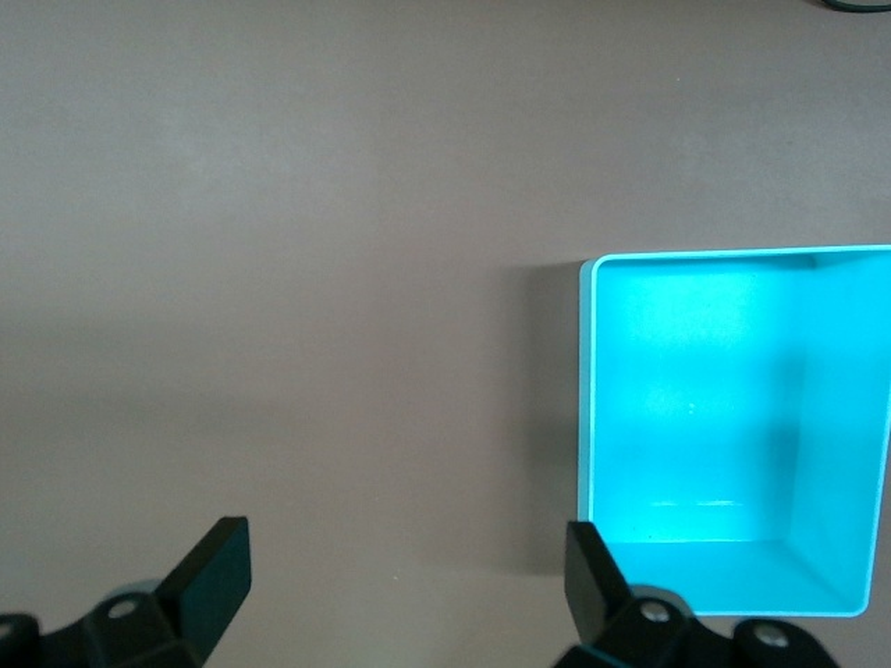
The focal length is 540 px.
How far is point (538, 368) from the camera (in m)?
0.541
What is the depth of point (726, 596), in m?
0.483
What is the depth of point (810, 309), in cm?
51.5
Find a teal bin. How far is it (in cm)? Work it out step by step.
Pixel: (734, 395)
Opposite edges: (735, 251), (735, 614)
Apparent span = 614 − 251 = 363 px
True span ≈ 32.8 cm
Distance from the camera = focal length × true span ÷ apparent span = 540 × 32.8 ÷ 363 = 48.8 cm
